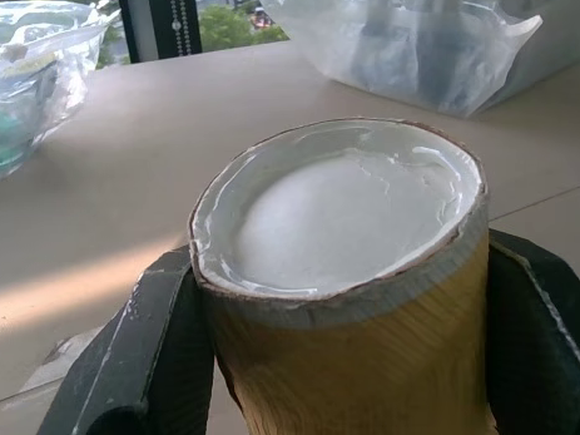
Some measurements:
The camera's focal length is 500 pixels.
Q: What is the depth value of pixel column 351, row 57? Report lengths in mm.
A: 412
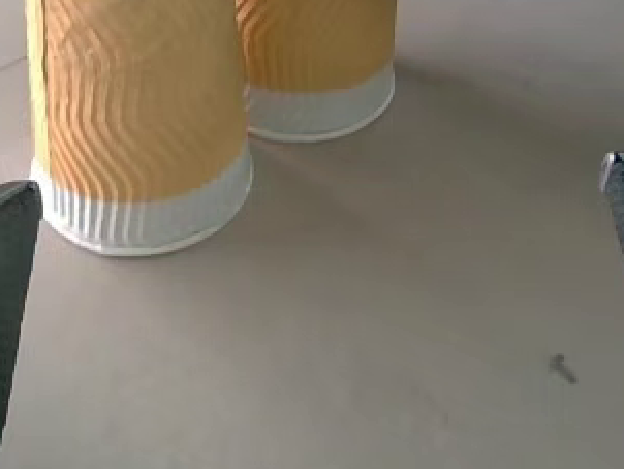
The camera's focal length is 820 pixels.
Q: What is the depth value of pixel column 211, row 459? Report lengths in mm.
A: 190
